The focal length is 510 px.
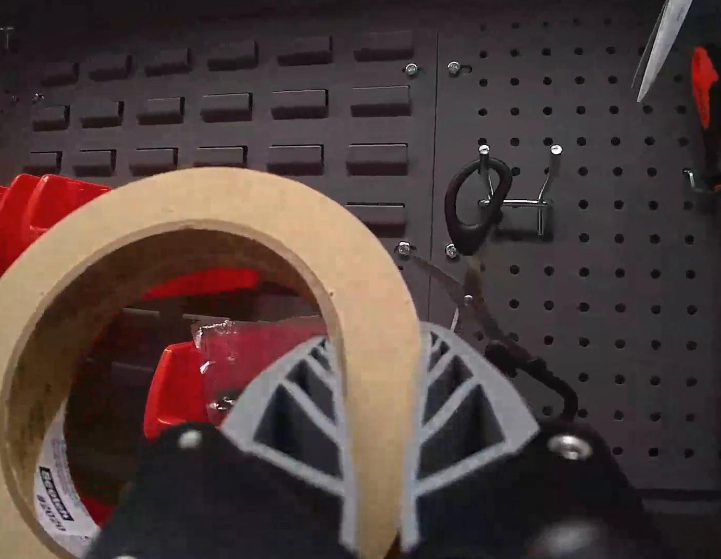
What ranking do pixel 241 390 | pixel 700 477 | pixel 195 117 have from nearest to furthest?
pixel 241 390 → pixel 700 477 → pixel 195 117

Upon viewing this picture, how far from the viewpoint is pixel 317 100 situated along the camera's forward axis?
0.42 metres

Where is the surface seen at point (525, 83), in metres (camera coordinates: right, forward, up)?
(0.132, 0.380, 0.153)

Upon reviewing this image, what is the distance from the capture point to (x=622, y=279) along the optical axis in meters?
0.36

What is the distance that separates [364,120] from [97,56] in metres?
0.31

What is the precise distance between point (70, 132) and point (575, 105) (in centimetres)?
49.0

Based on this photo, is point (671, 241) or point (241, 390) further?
point (671, 241)

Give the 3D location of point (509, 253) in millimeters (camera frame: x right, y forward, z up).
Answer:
(113, 381, 17)

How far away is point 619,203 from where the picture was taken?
1.187 feet

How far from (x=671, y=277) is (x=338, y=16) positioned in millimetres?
348

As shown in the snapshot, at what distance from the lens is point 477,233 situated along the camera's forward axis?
1.224ft

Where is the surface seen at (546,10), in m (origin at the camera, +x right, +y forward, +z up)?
(0.153, 0.376, 0.217)

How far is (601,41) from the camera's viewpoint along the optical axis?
1.196 ft

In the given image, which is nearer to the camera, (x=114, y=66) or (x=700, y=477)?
(x=700, y=477)

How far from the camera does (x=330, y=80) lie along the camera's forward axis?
0.42 metres

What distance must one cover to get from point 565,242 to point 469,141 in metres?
0.11

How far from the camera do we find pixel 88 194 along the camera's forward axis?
13.41 inches

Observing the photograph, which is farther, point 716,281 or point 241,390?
point 716,281

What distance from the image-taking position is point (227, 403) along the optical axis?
0.954 feet

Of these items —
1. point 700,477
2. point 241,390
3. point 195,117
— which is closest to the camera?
point 241,390

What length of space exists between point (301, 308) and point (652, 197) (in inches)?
11.25

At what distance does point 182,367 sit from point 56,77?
41.5 cm

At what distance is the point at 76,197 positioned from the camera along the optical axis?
32.8 centimetres
